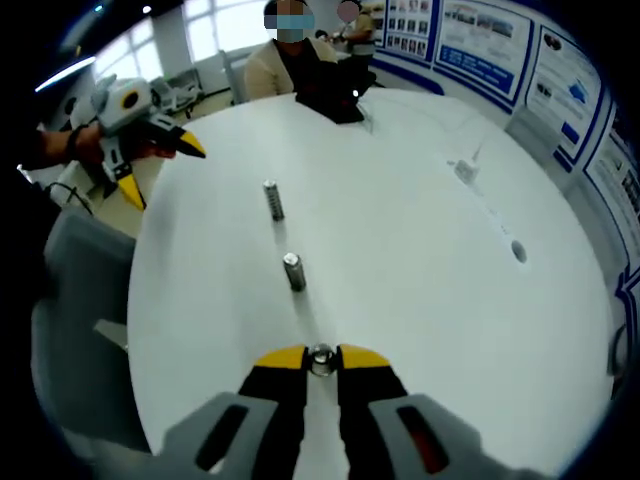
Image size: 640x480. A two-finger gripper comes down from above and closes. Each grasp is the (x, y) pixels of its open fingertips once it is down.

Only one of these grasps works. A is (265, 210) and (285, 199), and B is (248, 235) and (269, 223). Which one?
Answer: A

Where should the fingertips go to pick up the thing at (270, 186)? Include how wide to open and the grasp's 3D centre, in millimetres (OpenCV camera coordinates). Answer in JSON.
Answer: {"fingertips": [[269, 217], [279, 190]], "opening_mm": 44, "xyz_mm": [-57, -52, 239]}

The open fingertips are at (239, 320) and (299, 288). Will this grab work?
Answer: No

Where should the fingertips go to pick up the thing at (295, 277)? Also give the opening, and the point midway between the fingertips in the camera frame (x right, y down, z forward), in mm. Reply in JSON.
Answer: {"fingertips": [[276, 281], [315, 269]], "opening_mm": 37, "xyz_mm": [-25, 26, 191]}

